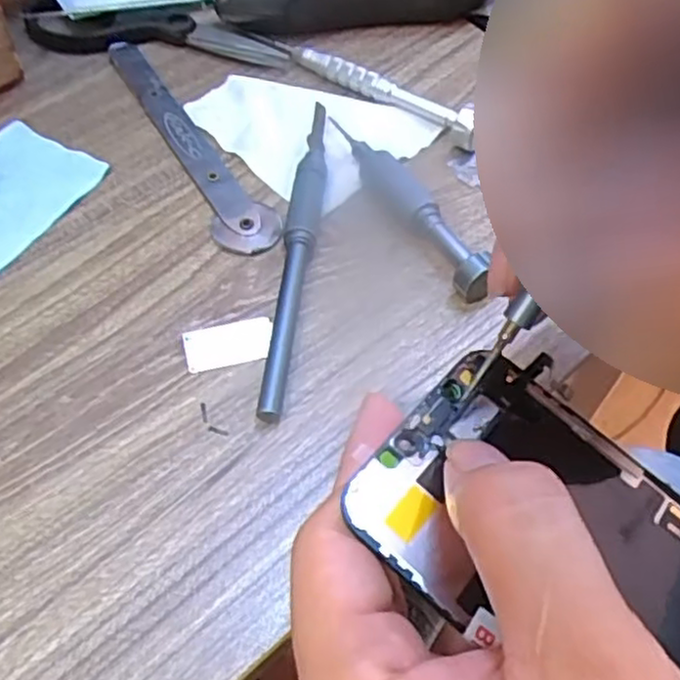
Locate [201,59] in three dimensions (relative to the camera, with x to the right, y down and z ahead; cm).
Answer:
(-6.6, -13.5, 34.3)

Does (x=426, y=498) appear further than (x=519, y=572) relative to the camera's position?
Yes

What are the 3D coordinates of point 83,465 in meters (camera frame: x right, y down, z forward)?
(-0.081, 0.040, 0.227)

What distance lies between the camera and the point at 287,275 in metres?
0.263

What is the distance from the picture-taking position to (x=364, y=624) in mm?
149

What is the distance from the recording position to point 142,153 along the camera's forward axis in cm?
30.7

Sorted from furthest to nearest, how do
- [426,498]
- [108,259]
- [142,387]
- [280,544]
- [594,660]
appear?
[108,259]
[142,387]
[280,544]
[426,498]
[594,660]

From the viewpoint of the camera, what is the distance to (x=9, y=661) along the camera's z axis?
7.64 inches

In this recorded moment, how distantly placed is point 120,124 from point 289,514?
19.5cm

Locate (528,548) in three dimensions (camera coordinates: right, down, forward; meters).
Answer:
(0.037, 0.041, 0.139)

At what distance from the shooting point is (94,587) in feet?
0.676

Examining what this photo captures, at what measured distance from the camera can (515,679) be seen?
0.134 meters

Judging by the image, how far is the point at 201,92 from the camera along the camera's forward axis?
33.0 cm

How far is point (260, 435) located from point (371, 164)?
124 mm

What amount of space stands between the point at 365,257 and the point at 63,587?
0.154 m

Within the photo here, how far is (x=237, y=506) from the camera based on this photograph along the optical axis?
0.221m

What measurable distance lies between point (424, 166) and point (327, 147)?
43 mm

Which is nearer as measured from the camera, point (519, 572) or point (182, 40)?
point (519, 572)

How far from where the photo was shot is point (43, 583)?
20.6 cm

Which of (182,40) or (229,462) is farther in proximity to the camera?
(182,40)

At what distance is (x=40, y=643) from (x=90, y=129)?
21.3cm

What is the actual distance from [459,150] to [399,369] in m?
0.112

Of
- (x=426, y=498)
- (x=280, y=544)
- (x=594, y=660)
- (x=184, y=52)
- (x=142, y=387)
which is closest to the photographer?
(x=594, y=660)
